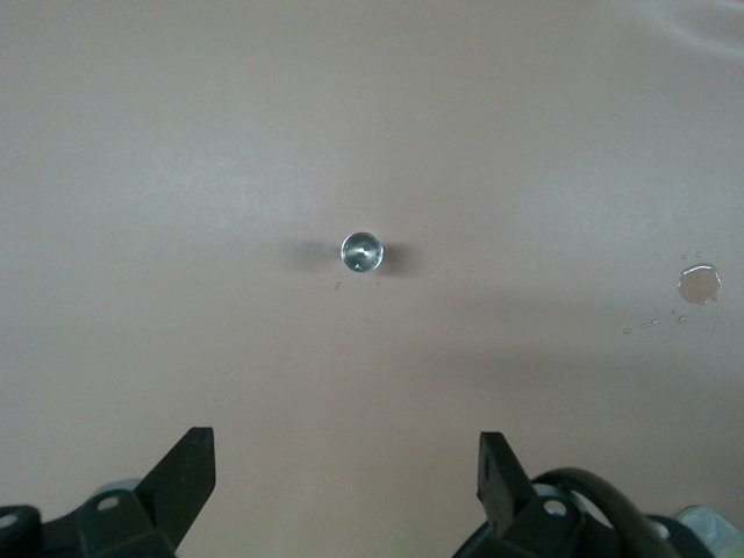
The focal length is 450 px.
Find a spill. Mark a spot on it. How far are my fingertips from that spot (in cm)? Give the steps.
Where the fingertips would meet: pixel (347, 454), depth ≈ 16.4 cm
Spill: pixel (699, 285), depth ≈ 64.4 cm
Ahead = object depth - fingertip depth = 64.4 - 16.4 = 48.0 cm
Right of the fingertips ≈ 47.7 cm
Down from the fingertips ≈ -6.0 cm
Total distance = sqrt(ahead^2 + right^2 + down^2) = sqrt(48.0^2 + 47.7^2 + (-6.0)^2) = 67.9 cm
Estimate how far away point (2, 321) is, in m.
0.65
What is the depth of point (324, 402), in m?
0.66
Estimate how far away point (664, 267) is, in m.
0.64
